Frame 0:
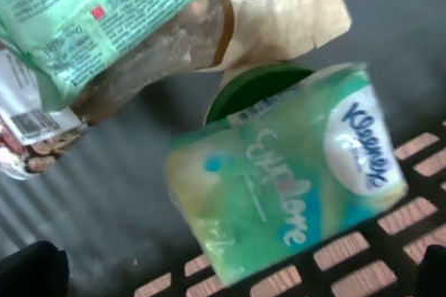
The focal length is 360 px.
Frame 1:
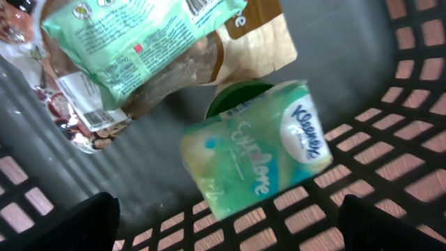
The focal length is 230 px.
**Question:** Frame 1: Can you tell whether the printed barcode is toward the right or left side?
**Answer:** left

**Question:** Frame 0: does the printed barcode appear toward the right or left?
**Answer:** left

